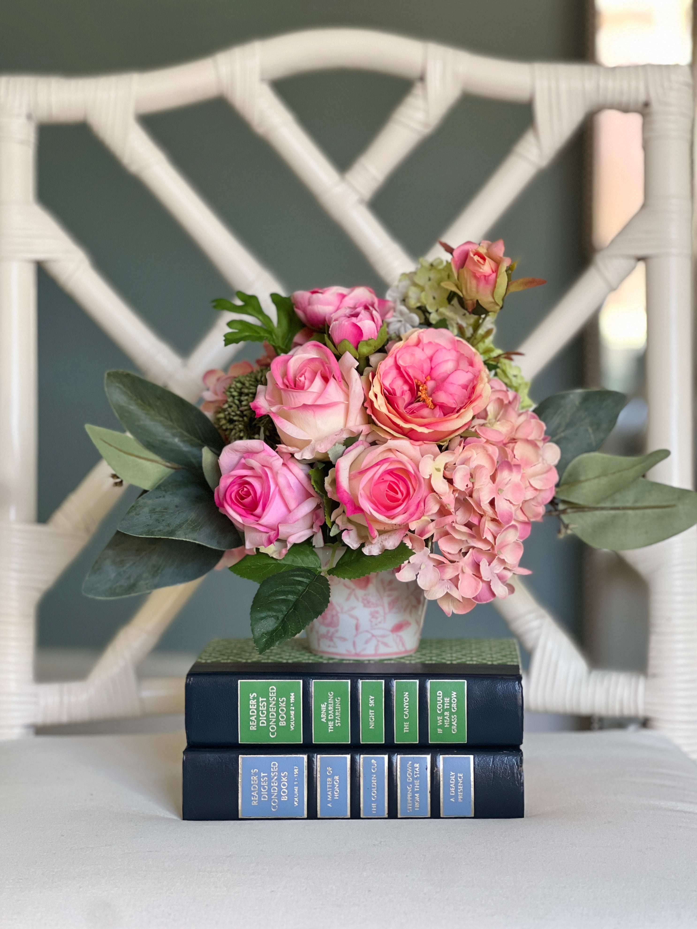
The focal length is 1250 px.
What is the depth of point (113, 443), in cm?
75.0
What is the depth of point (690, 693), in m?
0.889
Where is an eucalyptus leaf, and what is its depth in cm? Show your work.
Position in the image: (146, 566)
Opposite edges: (86, 576), (219, 553)
Size in the image = √((219 - 86)² + (576 - 553)²) = 135 px
Physical size ≈ 8.2 cm
Depth = focal length × physical size / size in the image = 1250 × 8.2 / 135 = 75.9 cm
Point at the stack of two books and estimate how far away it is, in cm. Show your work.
Position in the image: (353, 734)
Opposite edges: (189, 737), (520, 728)
Size in the image = √((520 - 189)² + (737 - 728)²) = 331 px
Physical size ≈ 18.9 cm
Depth = focal length × physical size / size in the image = 1250 × 18.9 / 331 = 71.4 cm
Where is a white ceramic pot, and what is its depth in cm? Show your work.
Position in the image: (369, 619)
Opposite edges: (307, 635), (425, 603)
Size in the image = √((425 - 307)² + (635 - 603)²) = 122 px
Physical size ≈ 7.4 cm
Depth = focal length × physical size / size in the image = 1250 × 7.4 / 122 = 75.8 cm
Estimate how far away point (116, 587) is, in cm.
74.6
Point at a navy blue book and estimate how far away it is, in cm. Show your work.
Position in the image: (356, 695)
Opposite edges: (186, 698), (520, 695)
Size in the image = √((520 - 186)² + (698 - 695)²) = 334 px
Physical size ≈ 19.0 cm
Depth = focal length × physical size / size in the image = 1250 × 19.0 / 334 = 71.1 cm
